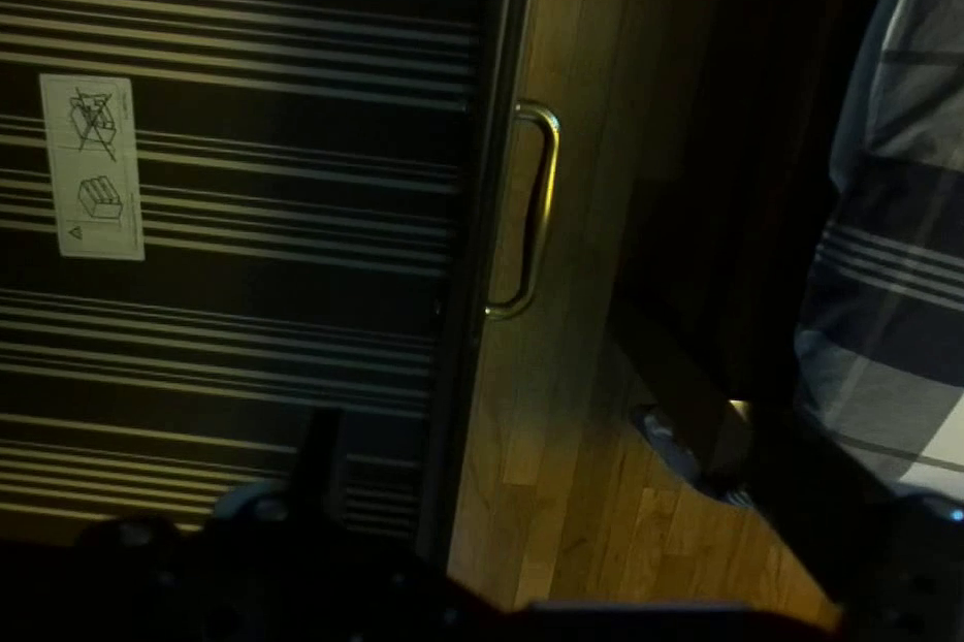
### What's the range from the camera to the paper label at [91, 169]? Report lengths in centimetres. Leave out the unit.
41.2

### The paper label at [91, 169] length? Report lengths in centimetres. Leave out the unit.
9.6

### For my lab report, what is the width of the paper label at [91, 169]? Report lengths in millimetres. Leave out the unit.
50

